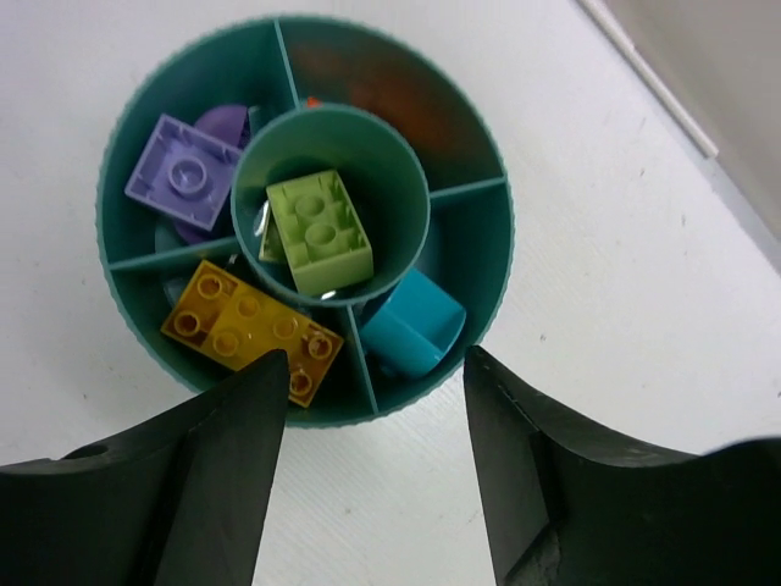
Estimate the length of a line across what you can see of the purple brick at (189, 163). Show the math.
Physical span ≈ 3.2 cm
Edges: (166, 213), (204, 133)
Span in the image = √((204 − 166)² + (213 − 133)²) = 89 px
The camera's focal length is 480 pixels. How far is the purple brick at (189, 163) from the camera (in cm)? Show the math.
Depth = focal length × physical span / span in the image = 480 × 3.2 / 89 = 17.3 cm
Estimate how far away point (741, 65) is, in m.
0.31
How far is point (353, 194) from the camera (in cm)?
20.7
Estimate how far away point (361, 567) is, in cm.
26.7
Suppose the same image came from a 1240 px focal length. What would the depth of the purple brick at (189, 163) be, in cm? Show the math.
Depth = focal length × physical span / span in the image = 1240 × 3.2 / 89 = 44.6 cm
